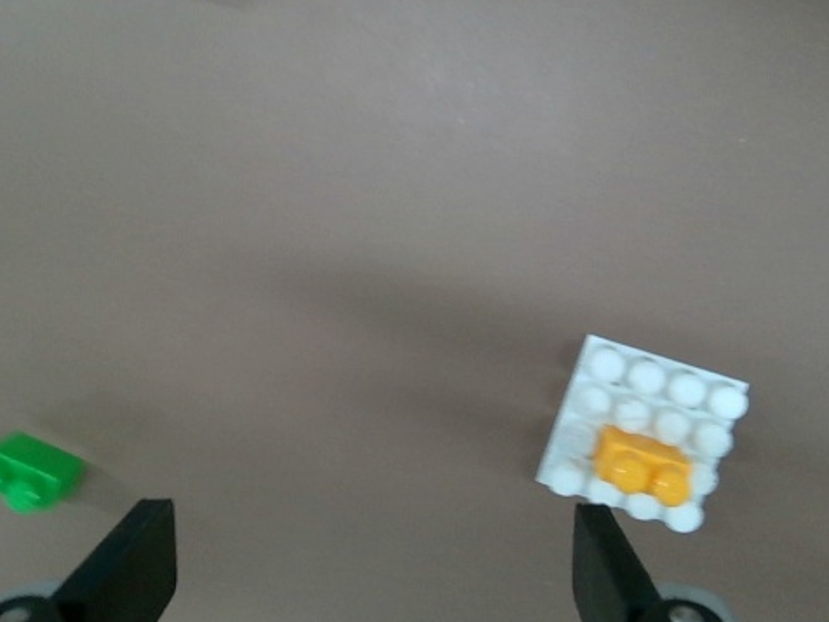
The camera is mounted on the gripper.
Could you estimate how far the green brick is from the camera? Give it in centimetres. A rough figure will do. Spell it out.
fifty-three centimetres
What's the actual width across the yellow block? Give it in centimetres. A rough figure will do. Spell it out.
four centimetres
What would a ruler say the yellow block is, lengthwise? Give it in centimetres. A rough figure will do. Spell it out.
seven centimetres
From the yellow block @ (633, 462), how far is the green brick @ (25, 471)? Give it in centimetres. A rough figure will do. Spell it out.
forty-seven centimetres
